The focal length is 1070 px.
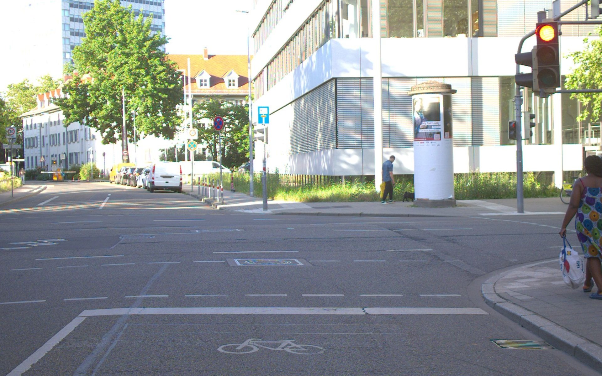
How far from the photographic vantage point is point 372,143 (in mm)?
47196

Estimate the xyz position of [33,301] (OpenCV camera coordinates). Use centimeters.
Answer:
(-317, 139, 1280)

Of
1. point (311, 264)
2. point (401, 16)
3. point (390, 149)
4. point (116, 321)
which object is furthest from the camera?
point (401, 16)

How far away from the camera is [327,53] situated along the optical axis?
5166cm

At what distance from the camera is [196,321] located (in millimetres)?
10739

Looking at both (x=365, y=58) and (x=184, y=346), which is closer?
(x=184, y=346)

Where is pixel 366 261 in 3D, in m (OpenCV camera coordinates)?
(1.06, 1.21, 16.92)

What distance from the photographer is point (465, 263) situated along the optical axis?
1687 centimetres

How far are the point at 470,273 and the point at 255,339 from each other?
643 cm

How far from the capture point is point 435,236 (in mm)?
22283

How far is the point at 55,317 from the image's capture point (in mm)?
11247

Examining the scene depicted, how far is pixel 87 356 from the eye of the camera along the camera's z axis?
28.8 ft

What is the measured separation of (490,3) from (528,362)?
40.8m

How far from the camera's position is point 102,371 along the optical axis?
818 centimetres

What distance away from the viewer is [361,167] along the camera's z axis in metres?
47.0

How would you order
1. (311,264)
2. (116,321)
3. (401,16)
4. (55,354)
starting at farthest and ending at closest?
(401,16) → (311,264) → (116,321) → (55,354)

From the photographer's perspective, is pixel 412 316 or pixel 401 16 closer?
pixel 412 316

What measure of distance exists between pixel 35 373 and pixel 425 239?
46.1 ft

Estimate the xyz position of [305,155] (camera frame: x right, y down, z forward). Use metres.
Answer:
(0.38, -1.65, 61.65)

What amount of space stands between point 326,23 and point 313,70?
14.3ft

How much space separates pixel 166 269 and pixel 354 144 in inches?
1250

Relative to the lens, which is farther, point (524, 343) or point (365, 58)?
point (365, 58)

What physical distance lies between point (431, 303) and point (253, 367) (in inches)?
172
